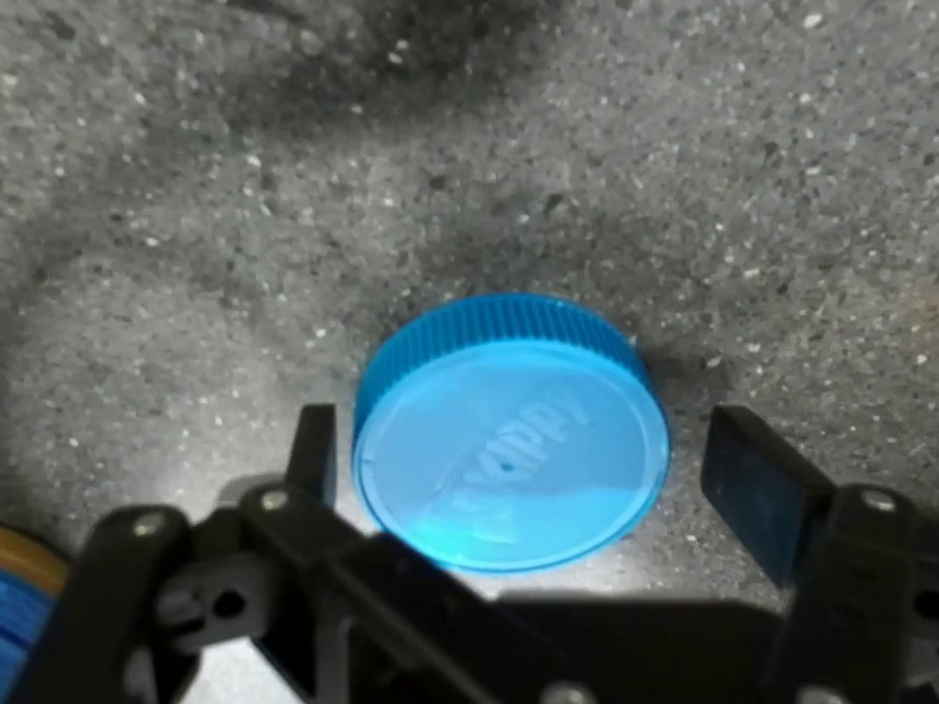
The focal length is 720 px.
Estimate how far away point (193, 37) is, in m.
0.127
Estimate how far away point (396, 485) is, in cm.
15.7
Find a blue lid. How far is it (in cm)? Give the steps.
Pixel: (511, 436)
Opposite edges: (353, 433), (667, 433)
Apparent span = 667 - 353 = 314 px
Physical span ~ 6.5 cm
Distance = focal length * physical span / apparent span = 720 * 6.5 / 314 = 14.9 cm
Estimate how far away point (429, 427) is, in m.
0.148
